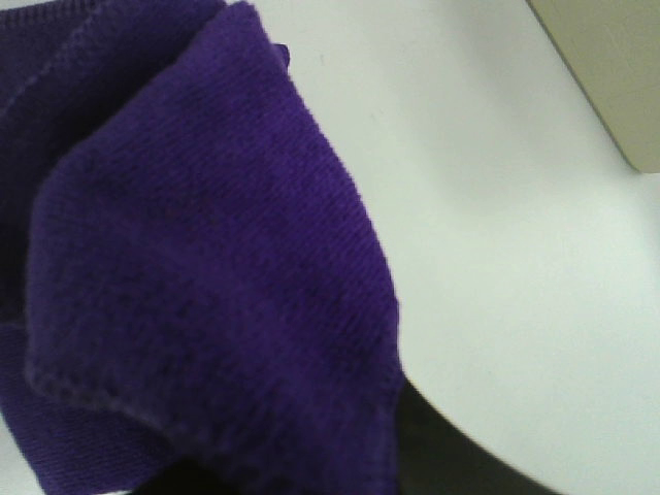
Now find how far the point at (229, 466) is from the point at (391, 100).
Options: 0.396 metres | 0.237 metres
0.237 metres
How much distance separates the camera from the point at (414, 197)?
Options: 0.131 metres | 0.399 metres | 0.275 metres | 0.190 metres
0.275 metres
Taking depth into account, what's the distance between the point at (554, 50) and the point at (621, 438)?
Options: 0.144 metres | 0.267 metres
0.267 metres
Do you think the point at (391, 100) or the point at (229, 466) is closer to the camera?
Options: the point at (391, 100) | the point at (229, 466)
the point at (229, 466)
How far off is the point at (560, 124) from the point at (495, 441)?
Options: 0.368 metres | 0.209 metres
0.209 metres
